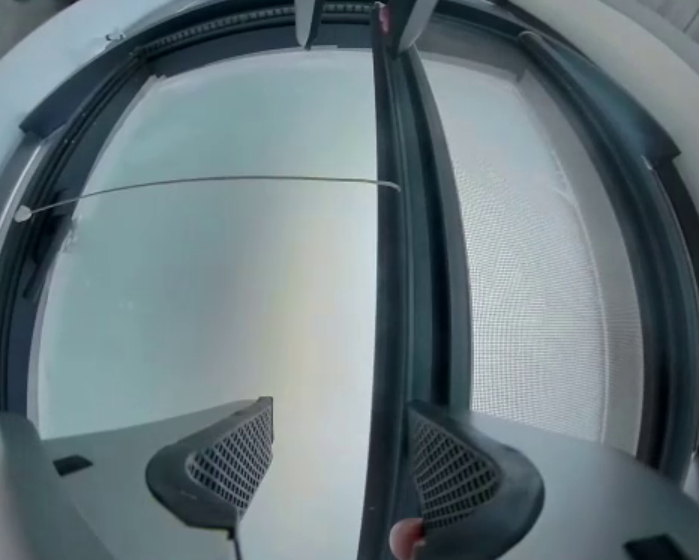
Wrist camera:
From the camera's point of view, which is nearer: pixel x=245, y=108 or pixel x=264, y=410? -> Pixel x=264, y=410
I want to know how far pixel x=341, y=171 is from the camera. Report lengths in centimeters. -> 22.4 centimetres
How far away does pixel x=464, y=188 sit from the point where this was shot in centimeters? -> 22.7 centimetres
